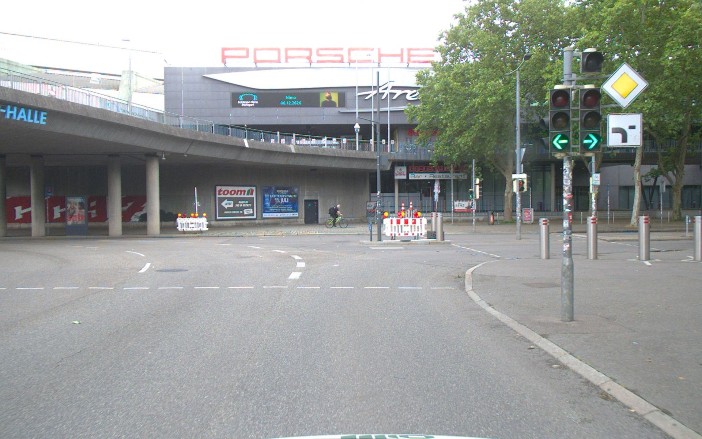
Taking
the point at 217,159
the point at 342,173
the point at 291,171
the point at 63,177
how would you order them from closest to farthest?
the point at 217,159
the point at 63,177
the point at 291,171
the point at 342,173

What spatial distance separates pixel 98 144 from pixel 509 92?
27814 millimetres

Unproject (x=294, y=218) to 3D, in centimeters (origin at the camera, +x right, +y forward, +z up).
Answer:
(-558, 5319, -24)

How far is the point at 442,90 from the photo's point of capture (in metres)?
44.4

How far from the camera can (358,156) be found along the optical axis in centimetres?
5131

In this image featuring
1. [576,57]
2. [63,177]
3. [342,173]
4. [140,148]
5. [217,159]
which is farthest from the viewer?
[342,173]

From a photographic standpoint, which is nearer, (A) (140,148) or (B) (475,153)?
(A) (140,148)

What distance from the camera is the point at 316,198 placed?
5465 cm

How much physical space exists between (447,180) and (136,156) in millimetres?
30503

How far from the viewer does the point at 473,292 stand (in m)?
11.6

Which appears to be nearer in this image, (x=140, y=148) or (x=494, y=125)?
(x=140, y=148)

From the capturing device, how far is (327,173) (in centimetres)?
5538

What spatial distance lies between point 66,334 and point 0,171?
1469 inches

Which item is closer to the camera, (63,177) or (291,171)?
(63,177)

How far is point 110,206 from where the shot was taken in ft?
157

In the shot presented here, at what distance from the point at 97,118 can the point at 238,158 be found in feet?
46.3

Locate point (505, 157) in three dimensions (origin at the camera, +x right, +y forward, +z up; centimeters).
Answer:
(1383, 5490, 515)

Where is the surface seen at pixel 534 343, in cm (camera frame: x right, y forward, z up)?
(215, 714, -147)

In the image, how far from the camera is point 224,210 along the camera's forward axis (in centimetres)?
4886

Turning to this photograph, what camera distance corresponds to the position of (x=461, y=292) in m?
11.6

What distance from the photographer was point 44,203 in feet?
129

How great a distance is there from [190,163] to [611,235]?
3072cm

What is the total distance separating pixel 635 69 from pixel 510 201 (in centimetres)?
4182
